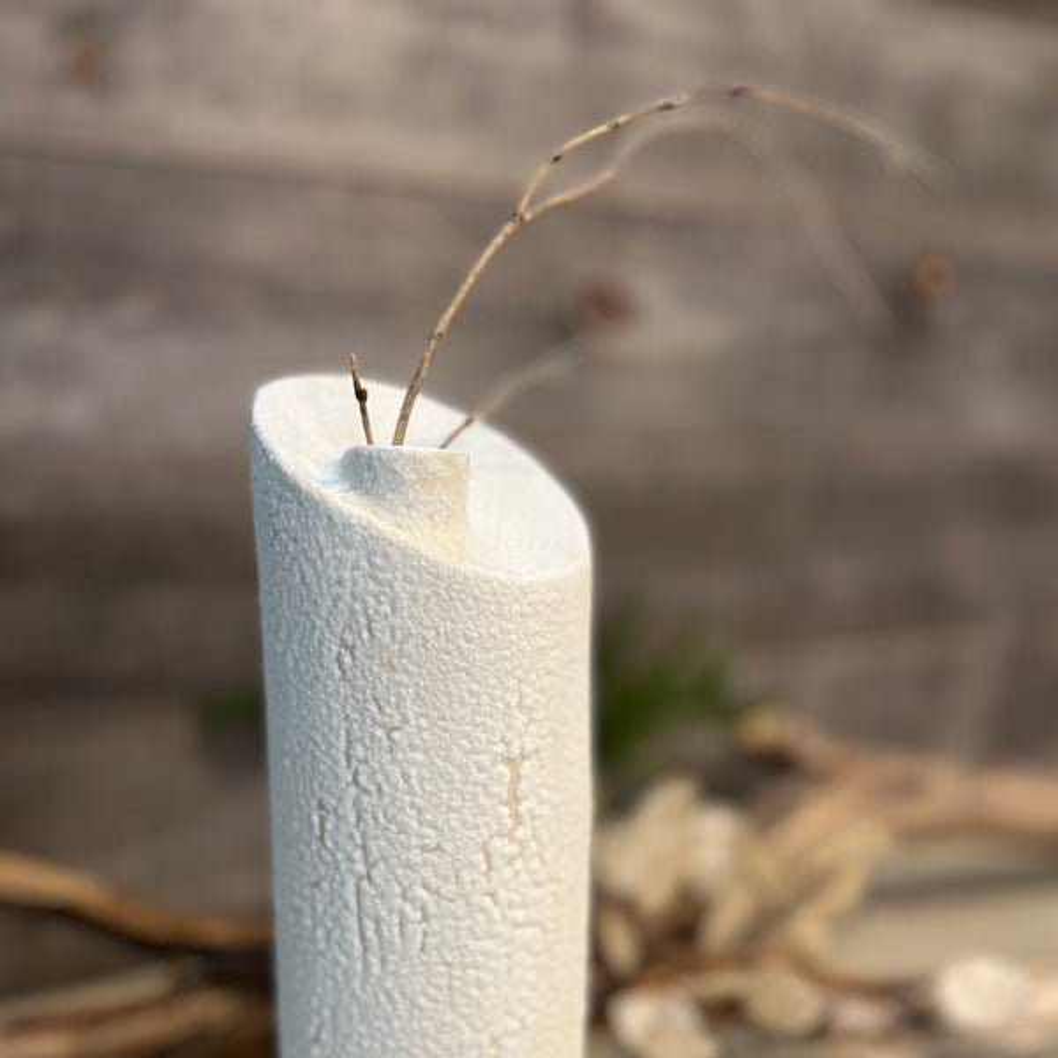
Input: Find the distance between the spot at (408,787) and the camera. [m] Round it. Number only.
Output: 0.37
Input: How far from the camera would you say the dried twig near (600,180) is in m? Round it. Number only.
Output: 0.37
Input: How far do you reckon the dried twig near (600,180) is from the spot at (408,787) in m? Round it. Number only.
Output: 0.15
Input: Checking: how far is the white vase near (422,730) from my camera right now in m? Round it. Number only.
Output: 0.37
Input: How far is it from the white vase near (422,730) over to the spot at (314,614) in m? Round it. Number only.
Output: 0.04
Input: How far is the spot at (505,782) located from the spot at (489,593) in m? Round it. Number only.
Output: 0.05
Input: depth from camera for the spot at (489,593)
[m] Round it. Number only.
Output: 0.36
